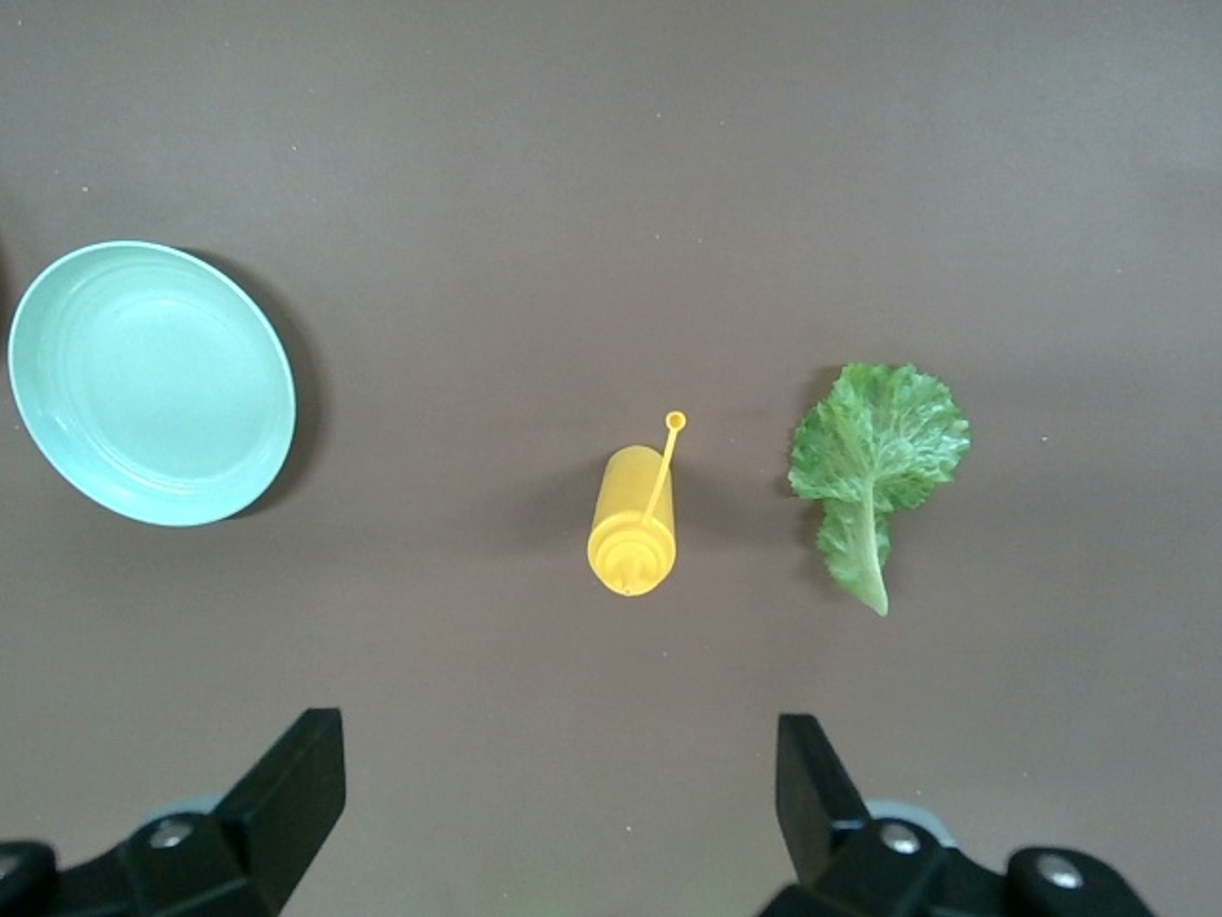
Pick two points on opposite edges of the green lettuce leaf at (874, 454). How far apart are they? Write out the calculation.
Actual size ≈ 14.0 cm
Opposite edges: (825, 554), (916, 371)
Size in pixels = sqrt((916 - 825)^2 + (554 - 371)^2) = 204 px
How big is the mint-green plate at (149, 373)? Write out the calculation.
Actual size ≈ 19.9 cm
Opposite edges: (42, 274), (260, 491)
Size in pixels = sqrt((260 - 42)^2 + (491 - 274)^2) = 308 px
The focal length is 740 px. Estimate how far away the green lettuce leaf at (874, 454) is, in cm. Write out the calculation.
Distance from the camera = focal length * actual size / size in pixels = 740 * 14.0 / 204 = 50.8 cm
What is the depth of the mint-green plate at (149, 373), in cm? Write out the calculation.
Distance from the camera = focal length * actual size / size in pixels = 740 * 19.9 / 308 = 47.8 cm
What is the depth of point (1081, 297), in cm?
48.8
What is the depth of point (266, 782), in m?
0.12
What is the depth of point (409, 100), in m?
0.47
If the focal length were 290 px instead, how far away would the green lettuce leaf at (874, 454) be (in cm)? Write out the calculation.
Distance from the camera = focal length * actual size / size in pixels = 290 * 14.0 / 204 = 19.9 cm
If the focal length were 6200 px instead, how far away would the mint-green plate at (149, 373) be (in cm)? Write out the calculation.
Distance from the camera = focal length * actual size / size in pixels = 6200 * 19.9 / 308 = 400.6 cm
